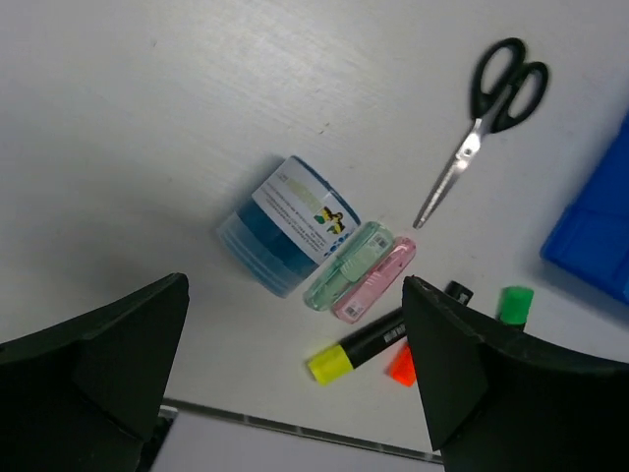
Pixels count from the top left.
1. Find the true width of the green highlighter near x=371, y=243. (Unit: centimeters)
Approx. 2.5 cm.
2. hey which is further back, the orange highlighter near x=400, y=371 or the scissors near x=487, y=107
The orange highlighter.
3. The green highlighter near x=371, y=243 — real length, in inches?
Approx. 3.4 in.
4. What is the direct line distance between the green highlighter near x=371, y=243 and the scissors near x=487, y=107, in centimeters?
Approx. 13.7 cm.
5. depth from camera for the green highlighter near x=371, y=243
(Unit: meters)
Approx. 0.299 m.
